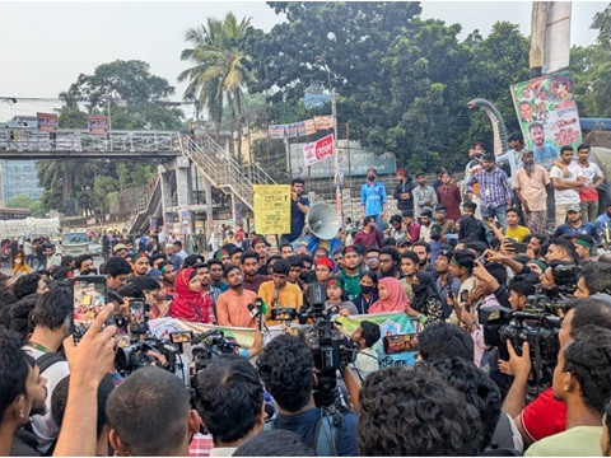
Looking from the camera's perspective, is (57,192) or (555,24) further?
(57,192)

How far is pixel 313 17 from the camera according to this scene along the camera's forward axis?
2499 centimetres

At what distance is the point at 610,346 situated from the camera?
258 cm

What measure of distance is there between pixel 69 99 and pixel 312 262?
41.7 m

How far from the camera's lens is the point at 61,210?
45.9 meters

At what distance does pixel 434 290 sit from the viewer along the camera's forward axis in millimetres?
6166

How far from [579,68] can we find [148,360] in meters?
29.3

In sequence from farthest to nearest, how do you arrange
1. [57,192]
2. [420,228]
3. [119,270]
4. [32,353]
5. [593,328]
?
1. [57,192]
2. [420,228]
3. [119,270]
4. [32,353]
5. [593,328]

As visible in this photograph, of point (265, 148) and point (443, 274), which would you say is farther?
point (265, 148)

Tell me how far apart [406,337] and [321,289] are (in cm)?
59

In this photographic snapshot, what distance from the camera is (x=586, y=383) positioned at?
2567 mm

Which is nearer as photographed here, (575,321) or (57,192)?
(575,321)

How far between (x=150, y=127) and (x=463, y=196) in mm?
36099

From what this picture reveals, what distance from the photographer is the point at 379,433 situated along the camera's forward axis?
1963 millimetres

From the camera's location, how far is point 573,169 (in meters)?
9.36

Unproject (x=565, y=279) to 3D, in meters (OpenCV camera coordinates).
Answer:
(1.70, 0.33, 4.45)

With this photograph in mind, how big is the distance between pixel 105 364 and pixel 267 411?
5.43 feet

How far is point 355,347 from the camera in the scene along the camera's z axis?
11.5 ft

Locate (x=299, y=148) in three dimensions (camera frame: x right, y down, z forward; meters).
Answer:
(-0.23, -3.24, 27.01)

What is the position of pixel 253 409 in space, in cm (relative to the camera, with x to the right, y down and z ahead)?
(-20, 70, 263)

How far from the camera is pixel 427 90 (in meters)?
24.2

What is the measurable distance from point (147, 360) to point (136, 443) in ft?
4.84

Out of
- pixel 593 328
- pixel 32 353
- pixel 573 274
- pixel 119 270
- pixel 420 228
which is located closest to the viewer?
pixel 593 328
